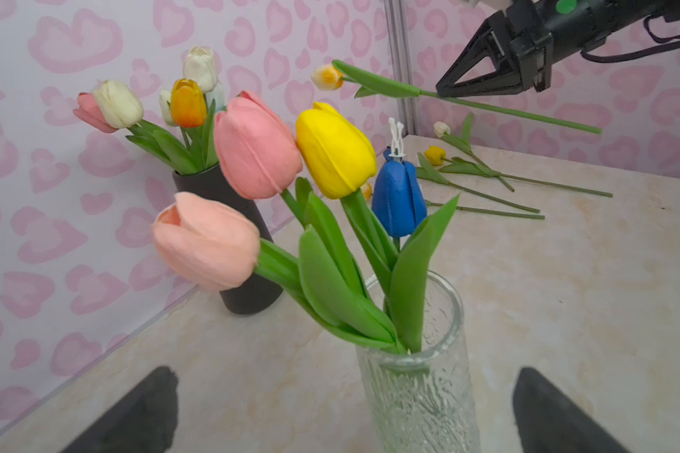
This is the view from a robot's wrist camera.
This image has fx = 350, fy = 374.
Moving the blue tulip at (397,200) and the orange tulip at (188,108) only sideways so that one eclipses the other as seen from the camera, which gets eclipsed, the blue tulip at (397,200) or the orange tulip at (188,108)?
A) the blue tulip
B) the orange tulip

B)

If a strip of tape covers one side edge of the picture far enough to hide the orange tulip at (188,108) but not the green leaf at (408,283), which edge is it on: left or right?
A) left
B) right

A)

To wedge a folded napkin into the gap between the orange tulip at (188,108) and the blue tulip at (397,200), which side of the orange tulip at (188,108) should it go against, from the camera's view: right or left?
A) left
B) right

B)

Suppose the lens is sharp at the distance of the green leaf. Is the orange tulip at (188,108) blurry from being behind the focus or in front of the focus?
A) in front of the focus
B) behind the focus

B)

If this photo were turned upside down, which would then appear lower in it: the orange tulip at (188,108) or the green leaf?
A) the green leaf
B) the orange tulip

B)

